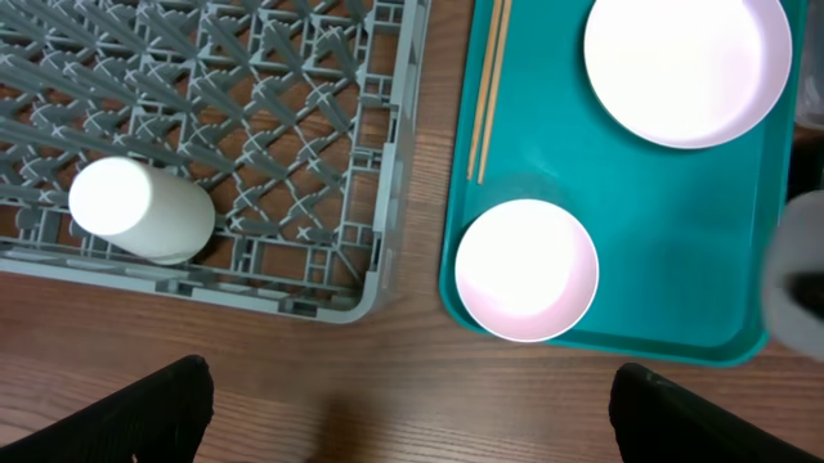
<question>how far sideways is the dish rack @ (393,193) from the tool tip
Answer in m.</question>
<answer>The left-right offset of the dish rack @ (393,193) with respect to the end effector is 0.016 m left.</answer>
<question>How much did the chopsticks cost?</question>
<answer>Can't tell from a photo.</answer>
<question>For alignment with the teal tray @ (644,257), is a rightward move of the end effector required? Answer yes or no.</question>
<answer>Yes</answer>
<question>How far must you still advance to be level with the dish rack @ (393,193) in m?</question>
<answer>The axial distance from the jaws to the dish rack @ (393,193) is 0.239 m.</answer>
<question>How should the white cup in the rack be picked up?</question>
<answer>Grip it gently around its sides and lift it clear of the rack's prongs before moving it away.</answer>
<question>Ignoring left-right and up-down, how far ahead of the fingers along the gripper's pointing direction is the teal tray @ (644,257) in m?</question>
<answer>For the fingertips to be even with the teal tray @ (644,257), the arm must advance 0.272 m.</answer>
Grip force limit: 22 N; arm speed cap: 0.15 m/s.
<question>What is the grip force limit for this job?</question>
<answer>The grip force limit is 22 N.</answer>
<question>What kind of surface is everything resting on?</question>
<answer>A brown wood-grain surface.</answer>
